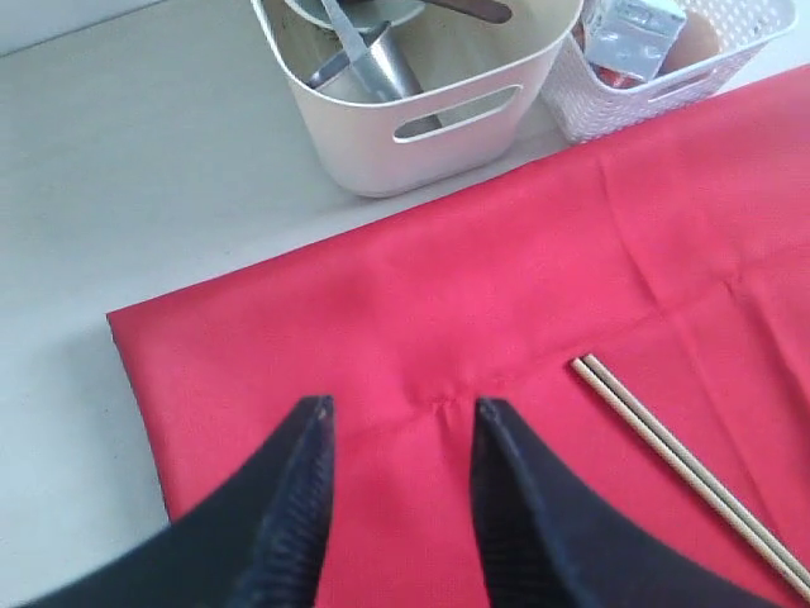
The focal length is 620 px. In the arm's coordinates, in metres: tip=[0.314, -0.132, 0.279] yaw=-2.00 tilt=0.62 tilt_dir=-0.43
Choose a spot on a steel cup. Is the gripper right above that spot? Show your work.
Steel cup: at (381, 65)
Going straight down, the gripper lands at: (402, 440)
Offset right in the picture ~ -0.015 m
Offset up in the picture ~ 0.233 m
Picture right, in the arm's axes = (cos(yaw), sin(yaw)) = (cos(-2.00), sin(-2.00)) = (-0.416, -0.909)
Picture up, in the arm's axes = (-sin(yaw), cos(yaw)) = (0.909, -0.416)
Move = offset right * picture right + offset up * picture up = -0.015 * (-0.416, -0.909) + 0.233 * (0.909, -0.416) = (0.218, -0.083) m
Target = tip + move = (0.314, -0.132) + (0.218, -0.083) = (0.532, -0.215) m
Length of the move = sqrt(0.218**2 + (-0.083)**2) = 0.233 m
Lined up (within 0.02 m)? 0.233 >= 0.02, so no
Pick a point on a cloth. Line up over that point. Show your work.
Cloth: at (443, 318)
Going straight down, the gripper lands at: (402, 440)
Offset right in the picture ~ 0.027 m
Offset up in the picture ~ 0.082 m
Picture right, in the arm's axes = (cos(yaw), sin(yaw)) = (cos(-2.00), sin(-2.00)) = (-0.416, -0.909)
Picture up, in the arm's axes = (-sin(yaw), cos(yaw)) = (0.909, -0.416)
Move = offset right * picture right + offset up * picture up = 0.027 * (-0.416, -0.909) + 0.082 * (0.909, -0.416) = (0.063, -0.059) m
Target = tip + move = (0.314, -0.132) + (0.063, -0.059) = (0.377, -0.191) m
Length of the move = sqrt(0.063**2 + (-0.059)**2) = 0.086 m
Lined up before moving (within 0.02 m)? 0.086 >= 0.02, so no
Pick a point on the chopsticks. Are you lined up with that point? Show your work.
Chopsticks: at (684, 470)
Going straight down, the gripper lands at: (402, 440)
Offset right in the picture ~ 0.179 m
Offset up in the picture ~ -0.017 m
Picture right, in the arm's axes = (cos(yaw), sin(yaw)) = (cos(-2.00), sin(-2.00)) = (-0.416, -0.909)
Picture up, in the arm's axes = (-sin(yaw), cos(yaw)) = (0.909, -0.416)
Move = offset right * picture right + offset up * picture up = 0.179 * (-0.416, -0.909) + (-0.017) * (0.909, -0.416) = (-0.090, -0.156) m
Target = tip + move = (0.314, -0.132) + (-0.090, -0.156) = (0.224, -0.288) m
Length of the move = sqrt((-0.090)**2 + (-0.156)**2) = 0.180 m
Lined up (within 0.02 m)? 0.180 >= 0.02, so no
